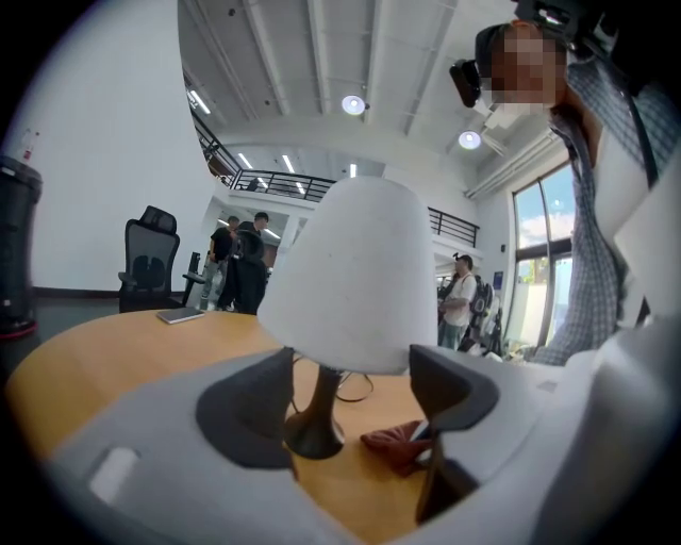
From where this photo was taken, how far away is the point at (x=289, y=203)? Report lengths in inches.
138.0 in

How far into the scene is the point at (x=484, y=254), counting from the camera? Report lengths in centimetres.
324.8 cm

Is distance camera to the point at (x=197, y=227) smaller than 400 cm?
Yes

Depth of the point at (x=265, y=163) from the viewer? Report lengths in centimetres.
423.6 cm

